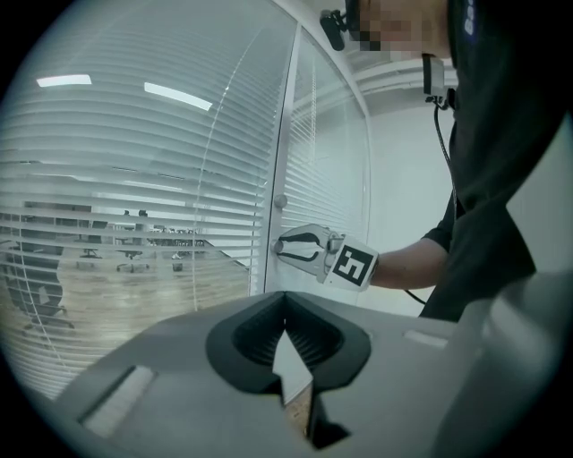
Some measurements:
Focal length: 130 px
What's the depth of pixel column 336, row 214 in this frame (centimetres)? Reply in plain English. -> The depth of pixel column 336, row 214 is 50.9 centimetres.
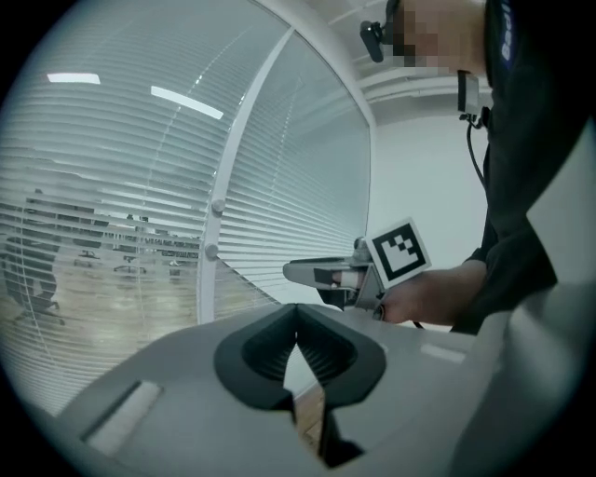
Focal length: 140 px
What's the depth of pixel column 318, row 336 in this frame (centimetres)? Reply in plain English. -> The depth of pixel column 318, row 336 is 7.6 centimetres.
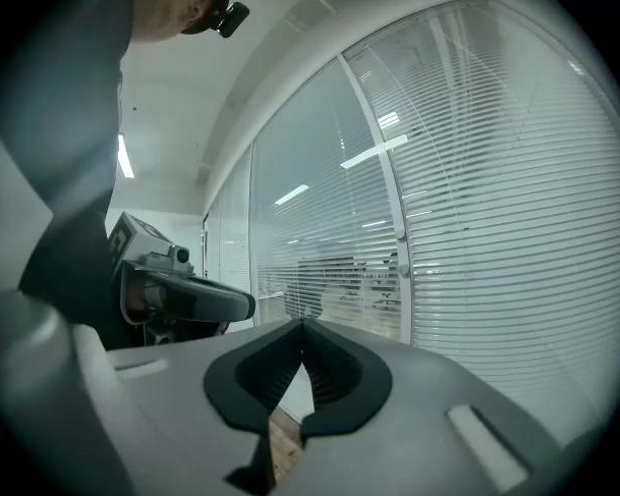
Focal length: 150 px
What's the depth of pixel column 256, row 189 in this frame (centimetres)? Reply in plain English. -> The depth of pixel column 256, row 189 is 101.5 centimetres.
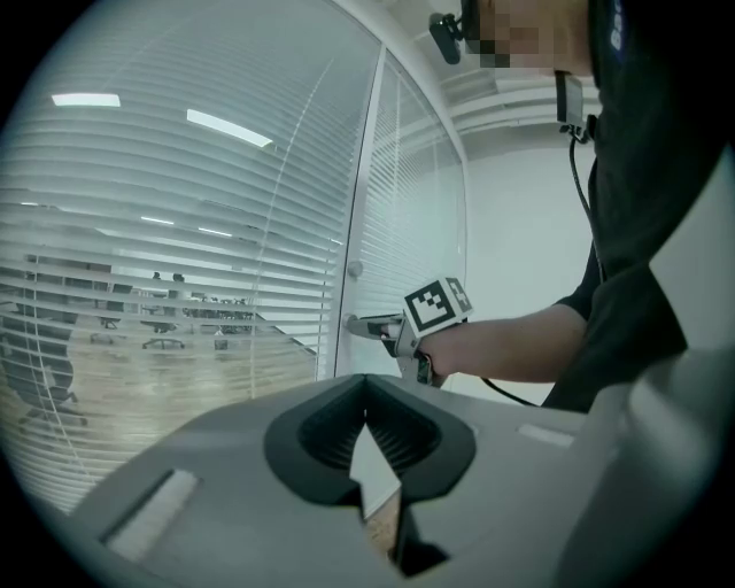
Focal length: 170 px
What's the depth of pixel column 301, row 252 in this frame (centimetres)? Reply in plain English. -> The depth of pixel column 301, row 252 is 26.0 centimetres.
